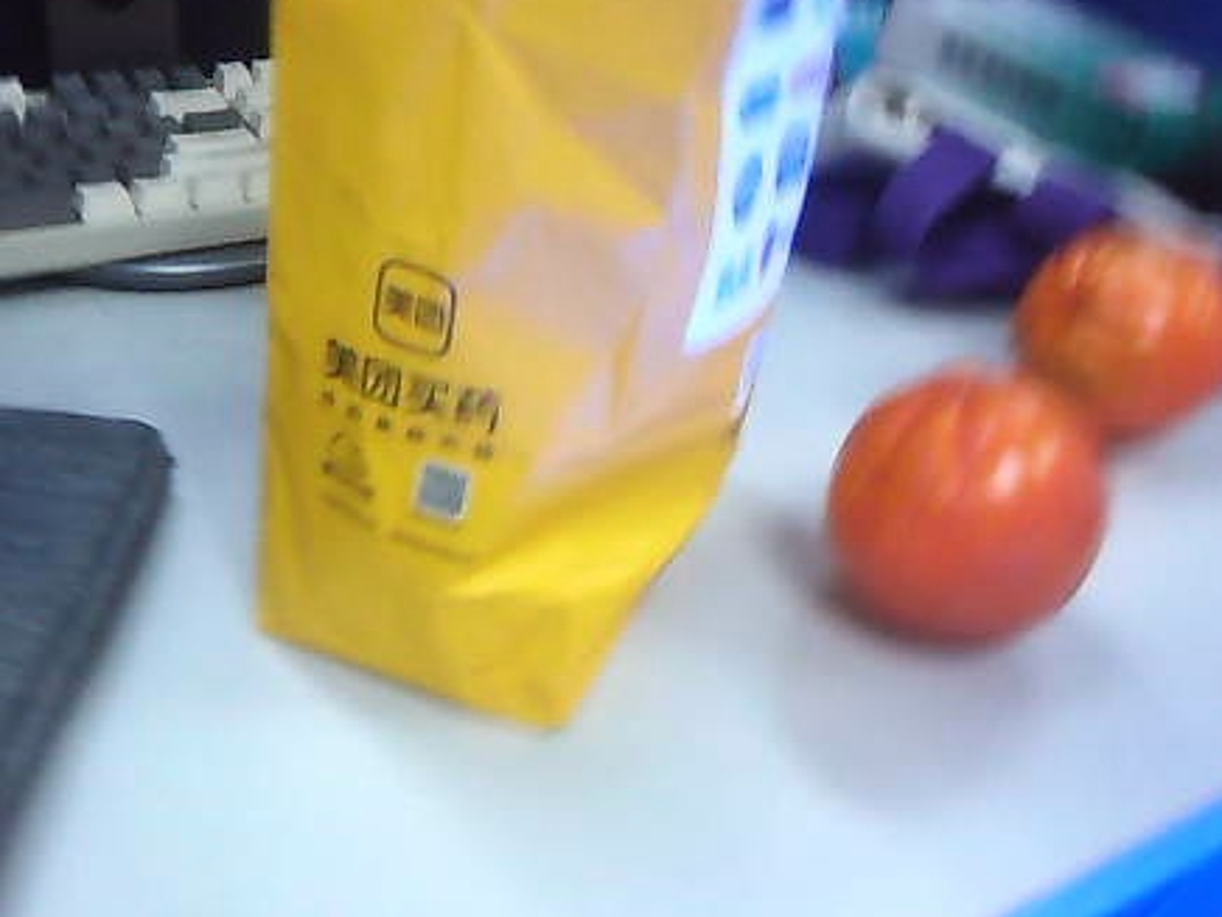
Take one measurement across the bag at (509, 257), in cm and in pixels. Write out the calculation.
Actual size ≈ 12.2 cm
Edge pixels: (276, 252), (784, 264)
Size in pixels = √((784 − 276)² + (264 − 252)²) = 508 px
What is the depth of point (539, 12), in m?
0.24
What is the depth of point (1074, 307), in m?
0.47
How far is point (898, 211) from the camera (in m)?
0.58
